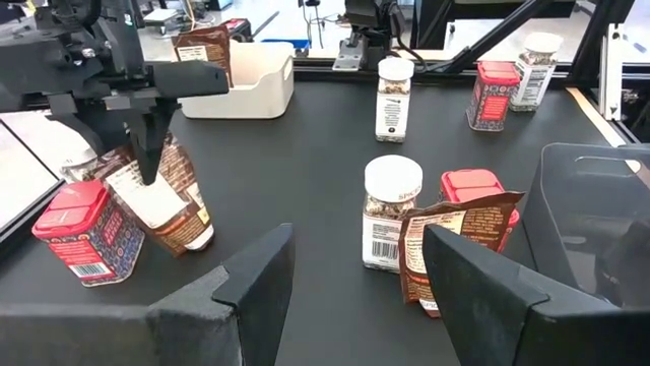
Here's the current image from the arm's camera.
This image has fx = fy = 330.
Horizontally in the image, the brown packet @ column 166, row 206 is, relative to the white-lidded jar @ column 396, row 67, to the left.
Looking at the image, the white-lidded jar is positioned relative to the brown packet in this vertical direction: up.
